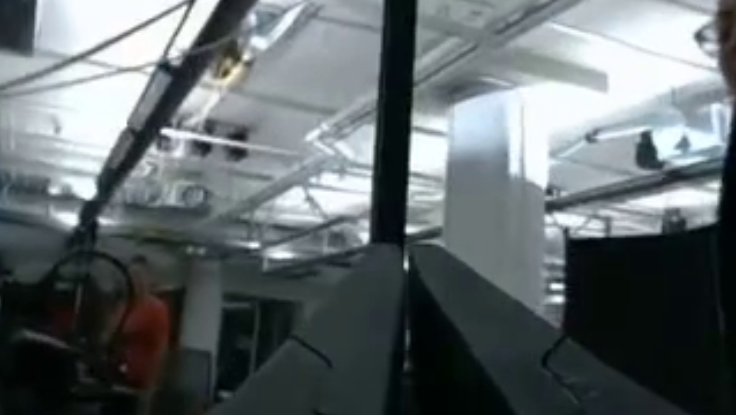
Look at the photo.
What distance is the spot at pixel (305, 217) from the camera at? Tell me briefly. -> Estimated at 5.3 metres.
Which is further off, the spot at pixel (487, 406) or the spot at pixel (674, 201)? Tell me briefly. -> The spot at pixel (674, 201) sits farther back.
What's the distance to the spot at pixel (483, 10) from the camera position? Tell me briefly. -> 3.7 metres from the camera.
